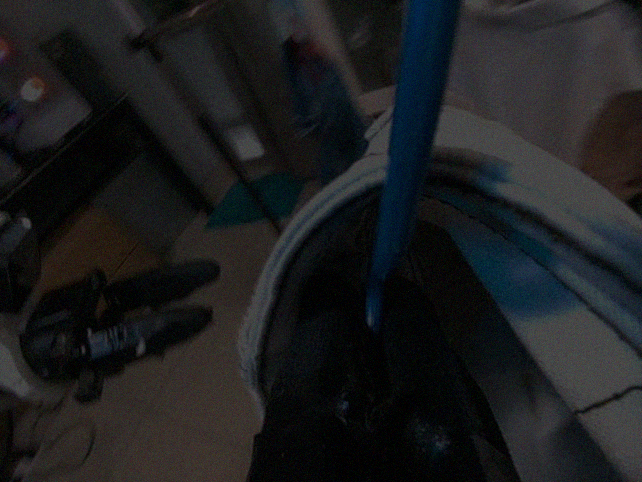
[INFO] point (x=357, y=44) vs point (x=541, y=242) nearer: point (x=541, y=242)
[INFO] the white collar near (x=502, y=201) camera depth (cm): 6.7
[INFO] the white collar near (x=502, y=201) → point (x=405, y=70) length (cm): 2.7
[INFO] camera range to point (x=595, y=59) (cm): 42.7
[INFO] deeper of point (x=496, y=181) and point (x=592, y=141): point (x=592, y=141)
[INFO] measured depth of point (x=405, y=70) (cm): 5.8
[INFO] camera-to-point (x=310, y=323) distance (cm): 7.1
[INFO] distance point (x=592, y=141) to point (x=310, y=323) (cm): 55.7
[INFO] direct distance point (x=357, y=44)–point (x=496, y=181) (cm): 104.1
